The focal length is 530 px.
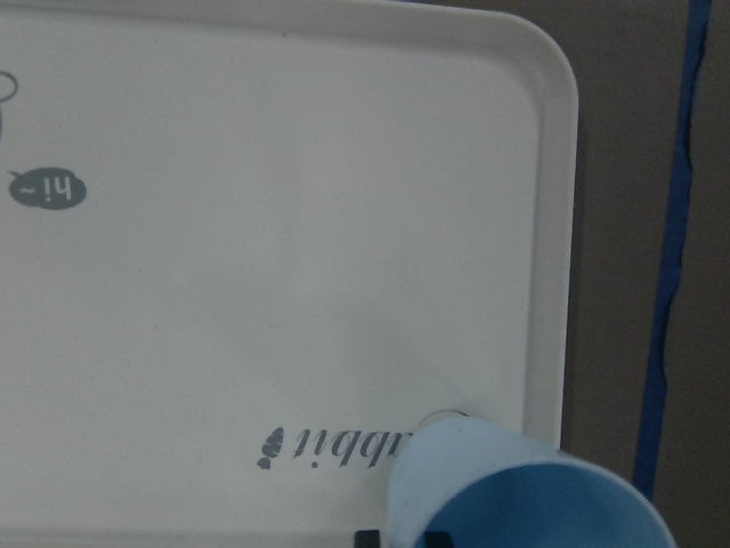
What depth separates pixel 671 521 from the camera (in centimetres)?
22.8

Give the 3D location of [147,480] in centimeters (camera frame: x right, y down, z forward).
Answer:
(-8.5, 8.0, 20.8)

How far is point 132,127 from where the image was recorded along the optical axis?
0.208 meters

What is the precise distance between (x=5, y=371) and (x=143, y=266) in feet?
0.216

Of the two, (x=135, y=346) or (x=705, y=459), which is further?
(x=705, y=459)

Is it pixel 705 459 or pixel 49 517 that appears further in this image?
pixel 705 459

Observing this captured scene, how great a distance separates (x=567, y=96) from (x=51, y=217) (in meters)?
0.213

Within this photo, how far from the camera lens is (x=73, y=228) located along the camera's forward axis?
0.206m

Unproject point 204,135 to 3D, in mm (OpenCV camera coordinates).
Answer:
(-64, -56, 211)

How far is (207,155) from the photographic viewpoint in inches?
8.29

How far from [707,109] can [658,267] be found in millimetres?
73

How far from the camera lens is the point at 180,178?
0.210 metres

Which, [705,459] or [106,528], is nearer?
[106,528]

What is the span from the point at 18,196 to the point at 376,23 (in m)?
0.156

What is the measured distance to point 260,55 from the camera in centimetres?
21.2

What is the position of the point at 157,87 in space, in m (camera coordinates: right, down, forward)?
(-0.082, -0.075, 0.209)

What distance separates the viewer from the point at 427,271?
0.713 feet

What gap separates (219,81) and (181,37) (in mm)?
22

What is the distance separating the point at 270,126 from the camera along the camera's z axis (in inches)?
8.37

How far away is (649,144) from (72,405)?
26.0cm

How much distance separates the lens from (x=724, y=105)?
0.231m
